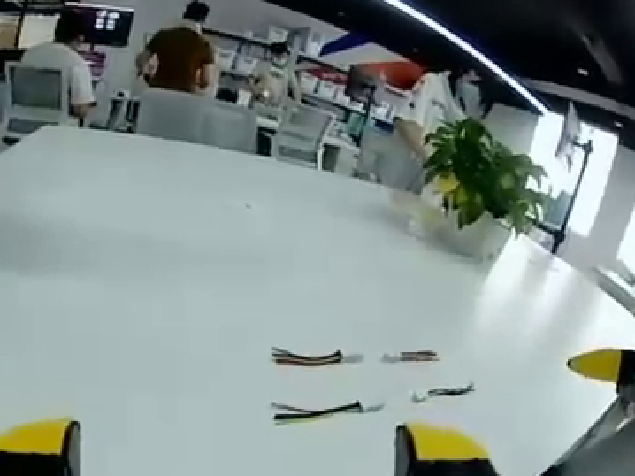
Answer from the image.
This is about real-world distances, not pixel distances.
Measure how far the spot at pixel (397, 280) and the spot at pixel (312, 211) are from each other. Best guess: 11.2 inches.
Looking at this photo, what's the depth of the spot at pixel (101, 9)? Looks like 92.8 inches.
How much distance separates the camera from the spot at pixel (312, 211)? Somewhere near 31.5 inches.
